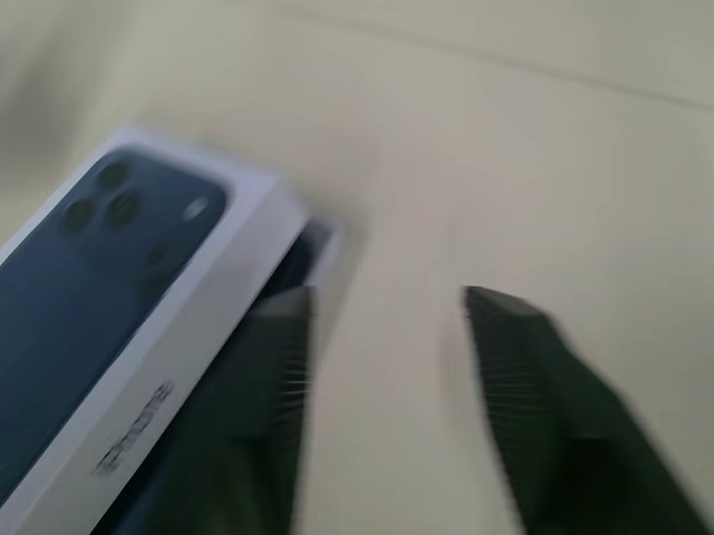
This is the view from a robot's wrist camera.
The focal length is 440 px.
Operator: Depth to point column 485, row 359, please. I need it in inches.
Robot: 3.4 inches
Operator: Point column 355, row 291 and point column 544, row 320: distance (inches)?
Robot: 3.6 inches
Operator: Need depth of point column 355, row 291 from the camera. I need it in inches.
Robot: 6.5 inches
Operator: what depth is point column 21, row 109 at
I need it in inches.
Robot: 9.2 inches
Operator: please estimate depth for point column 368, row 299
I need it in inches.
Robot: 6.4 inches
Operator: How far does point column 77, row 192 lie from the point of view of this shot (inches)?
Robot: 6.2 inches
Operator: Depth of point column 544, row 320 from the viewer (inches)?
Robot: 3.1 inches
